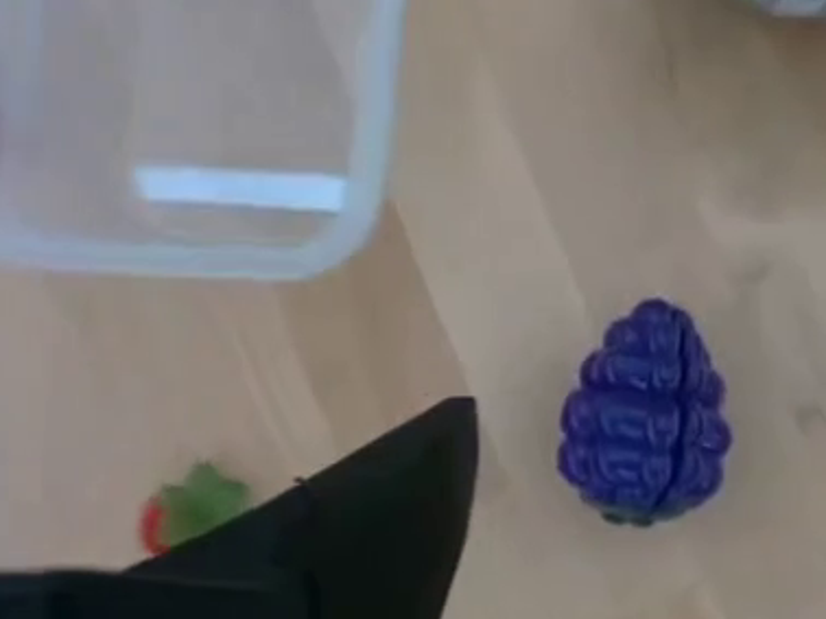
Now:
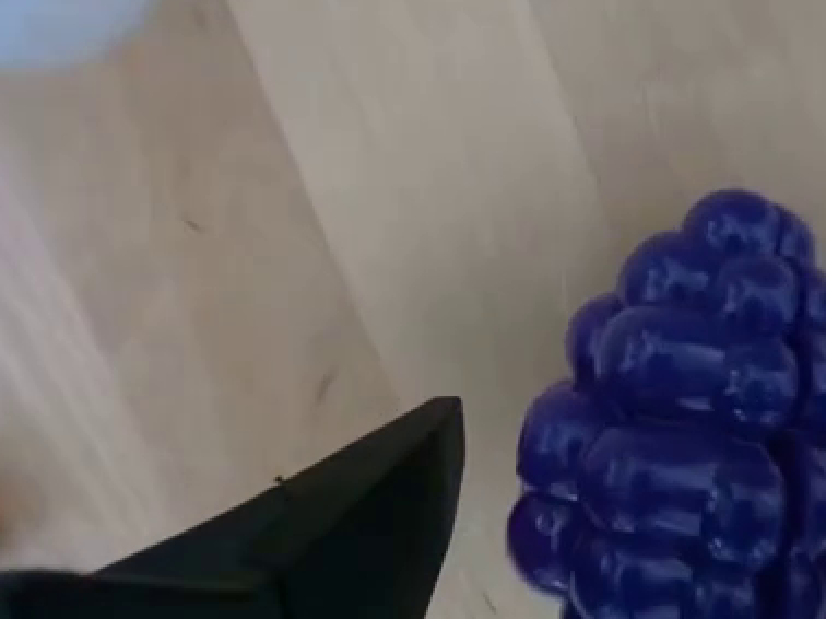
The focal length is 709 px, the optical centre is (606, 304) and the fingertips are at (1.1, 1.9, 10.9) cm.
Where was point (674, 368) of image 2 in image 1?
[627, 369]
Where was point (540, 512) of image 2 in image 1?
[571, 448]
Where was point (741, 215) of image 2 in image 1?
[657, 308]
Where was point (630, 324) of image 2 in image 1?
[607, 355]
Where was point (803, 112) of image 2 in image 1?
[686, 269]
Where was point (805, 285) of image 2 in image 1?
[684, 334]
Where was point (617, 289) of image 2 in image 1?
[599, 345]
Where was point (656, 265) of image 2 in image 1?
[618, 329]
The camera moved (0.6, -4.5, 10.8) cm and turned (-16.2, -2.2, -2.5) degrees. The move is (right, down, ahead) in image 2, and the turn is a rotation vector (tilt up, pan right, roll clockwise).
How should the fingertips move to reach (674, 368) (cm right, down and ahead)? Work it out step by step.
In image 1: (627, 369)
Lens distortion: small
Without the rotation = (627, 369) rotated by (16.2, 2.2, 2.5) degrees = (657, 168)
Parallax in y = 168 - 368 = -200 px
Pixels from centre = 168 - 304 = -136 px
Depth = (focal length × move down - pixels from centre × move ahead) / parallax = (709 × (-4.5) - (-136) × 10.8) / (-200) = (-3190.5 - (-1468.8)) / (-200) = -1721.7 / (-200) = 8.6 cm
Right of the camera = (x - centre x) × depth / focal length = (674 - 606) × 8.6 / 709 = 0.8 cm
Down from the camera = (y - centre y) × depth / focal length = (368 - 304) × 8.6 / 709 = 0.8 cm
From the fingertips = (right, down, depth) - fingertips = (0.8, 0.8, 8.6) - (1.1, 1.9, 10.9) = (-0.3, -1.1, -2.3) cm
Is that point where the fingertips would close? no
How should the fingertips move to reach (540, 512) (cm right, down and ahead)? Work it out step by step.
In image 1: (571, 448)
Lens distortion: small
Without the rotation = (571, 448) rotated by (16.2, 2.2, 2.5) degrees = (597, 244)
Parallax in y = 244 - 512 = -268 px
Pixels from centre = 244 - 304 = -60 px
Depth = (focal length × move down - pixels from centre × move ahead) / parallax = (709 × (-4.5) - (-60) × 10.8) / (-268) = (-3190.5 - (-648)) / (-268) = -2542.5 / (-268) = 9.5 cm
Right of the camera = (x - centre x) × depth / focal length = (540 - 606) × 9.5 / 709 = -0.9 cm
Down from the camera = (y - centre y) × depth / focal length = (512 - 304) × 9.5 / 709 = 2.8 cm
From the fingertips = (right, down, depth) - fingertips = (-0.9, 2.8, 9.5) - (1.1, 1.9, 10.9) = (-2.0, 0.9, -1.4) cm
Is that point where the fingertips would close? yes
